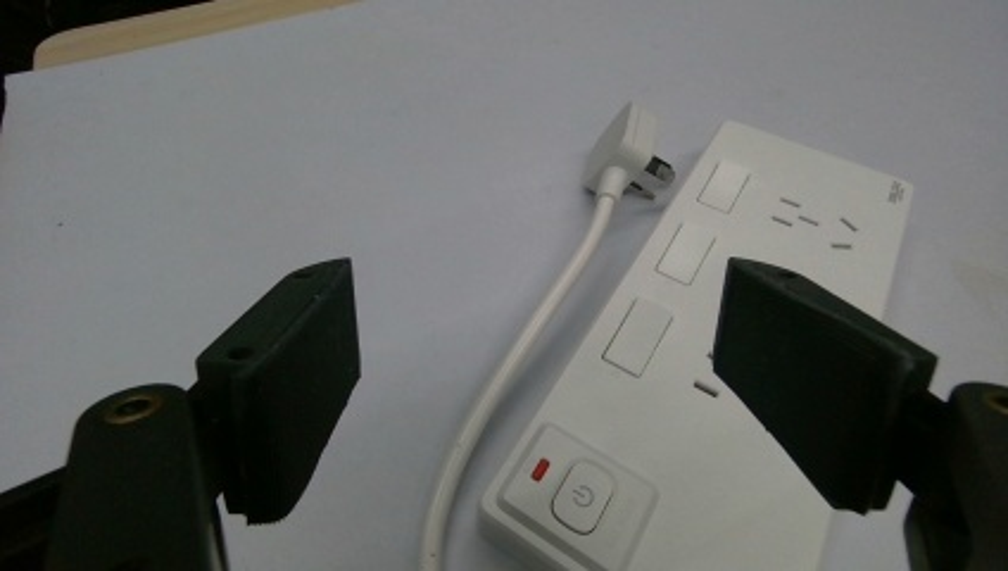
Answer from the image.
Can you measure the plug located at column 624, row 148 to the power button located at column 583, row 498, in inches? 5.8in
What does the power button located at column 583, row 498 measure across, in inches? 0.5in
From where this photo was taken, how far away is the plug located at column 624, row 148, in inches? 8.8in
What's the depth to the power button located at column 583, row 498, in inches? 5.7in
